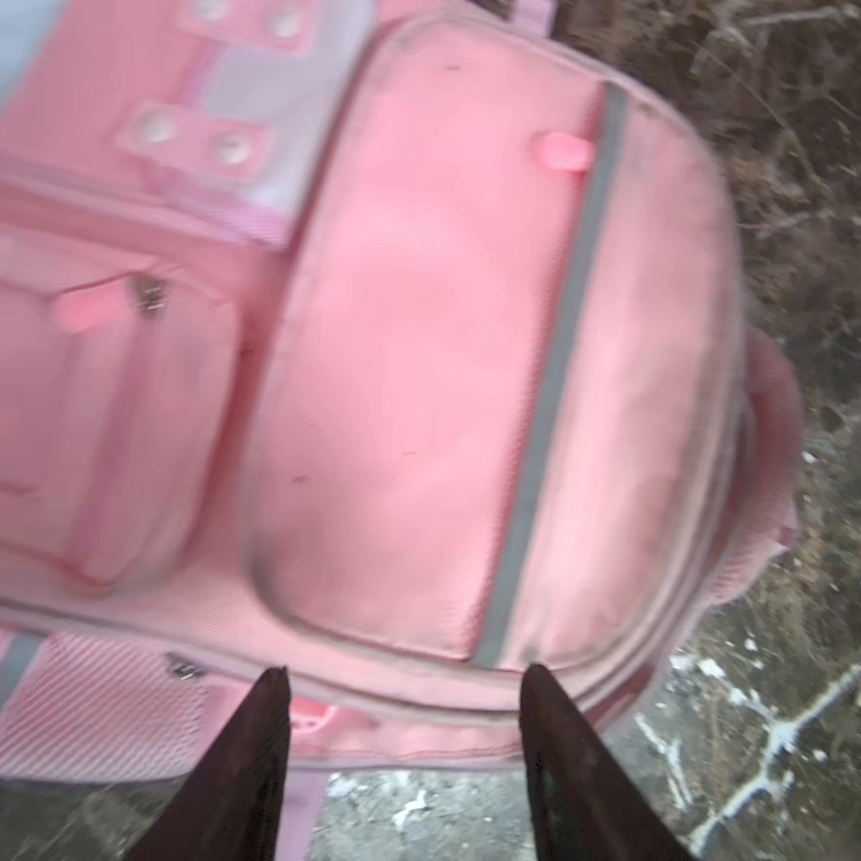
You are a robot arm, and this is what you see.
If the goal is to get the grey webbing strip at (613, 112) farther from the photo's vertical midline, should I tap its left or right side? left
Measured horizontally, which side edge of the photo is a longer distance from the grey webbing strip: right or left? left
